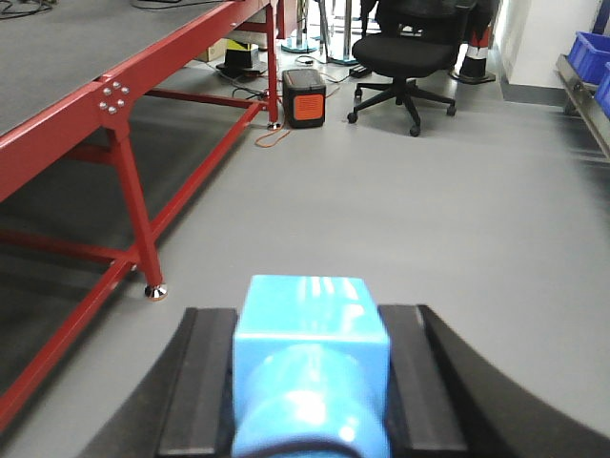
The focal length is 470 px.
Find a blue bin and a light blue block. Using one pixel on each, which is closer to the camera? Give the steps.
Blue bin: at (589, 54), depth ≈ 223.9 cm
Light blue block: at (312, 341), depth ≈ 8.9 cm
Compare the depths: 8.9 < 223.9
Closer: light blue block
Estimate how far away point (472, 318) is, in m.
1.565
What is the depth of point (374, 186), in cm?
217.1
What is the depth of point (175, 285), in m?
1.670
